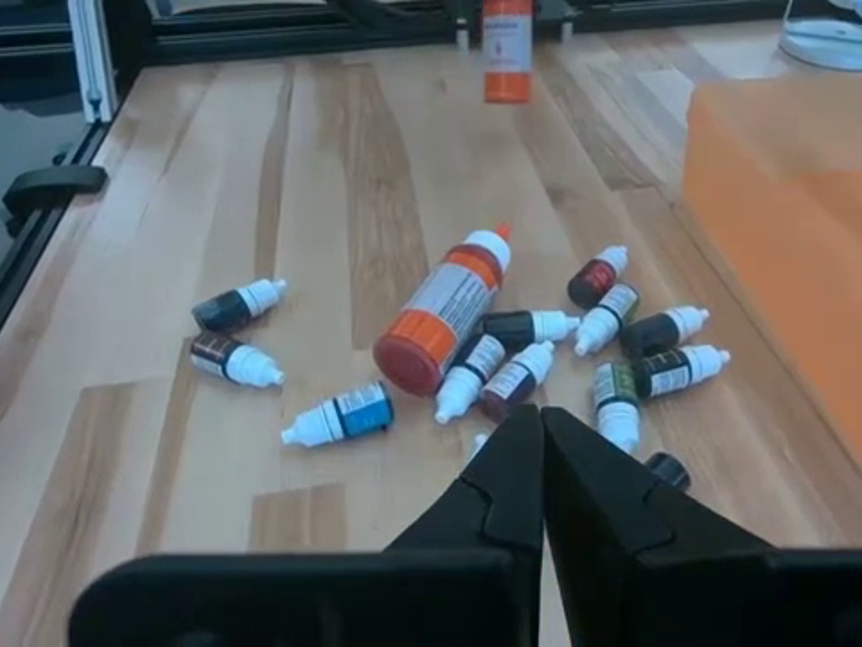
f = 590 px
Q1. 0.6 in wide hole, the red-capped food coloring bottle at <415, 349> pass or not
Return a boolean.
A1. false

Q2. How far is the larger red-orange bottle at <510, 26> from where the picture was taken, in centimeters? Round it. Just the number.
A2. 40

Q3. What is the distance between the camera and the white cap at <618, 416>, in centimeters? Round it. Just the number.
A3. 25

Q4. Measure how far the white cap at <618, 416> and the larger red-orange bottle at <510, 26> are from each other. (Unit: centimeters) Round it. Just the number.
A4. 29

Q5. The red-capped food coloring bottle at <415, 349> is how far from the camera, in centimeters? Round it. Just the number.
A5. 26

